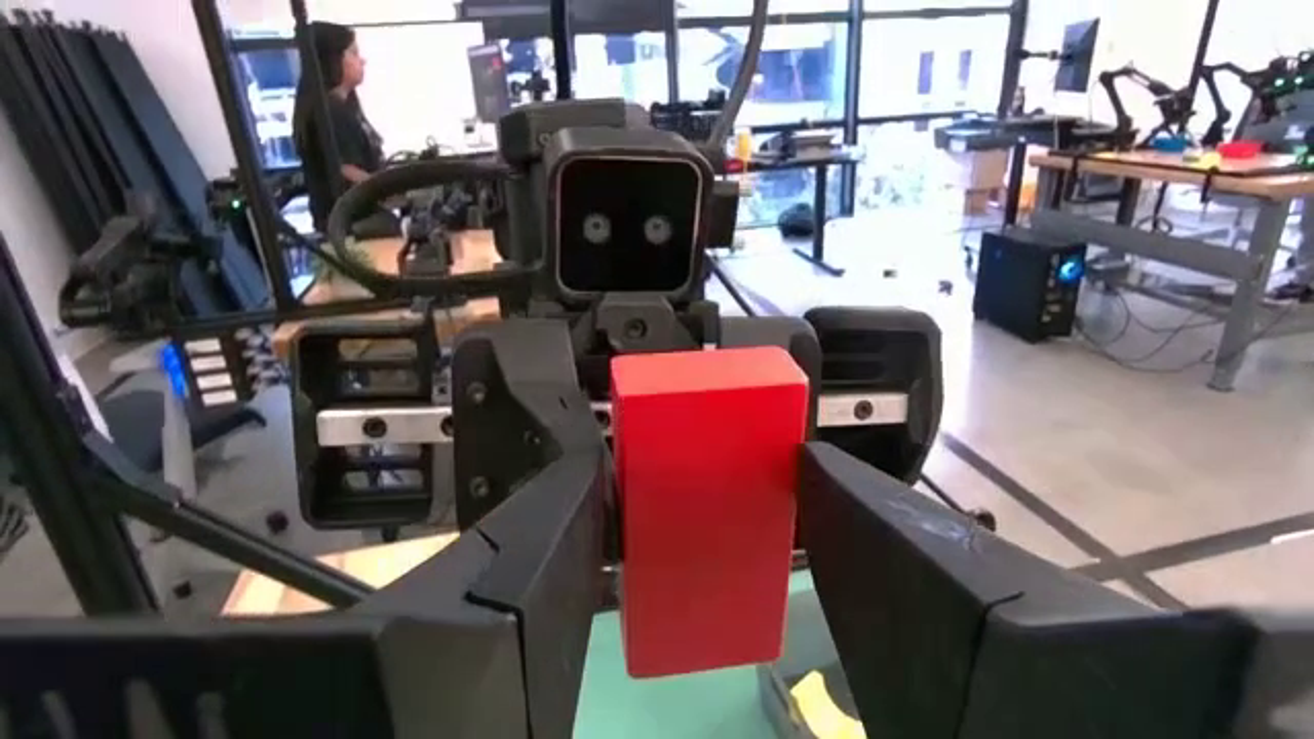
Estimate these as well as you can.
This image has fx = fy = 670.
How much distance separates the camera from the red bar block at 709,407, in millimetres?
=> around 96 mm
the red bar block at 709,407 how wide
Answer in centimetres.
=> around 2.8 cm
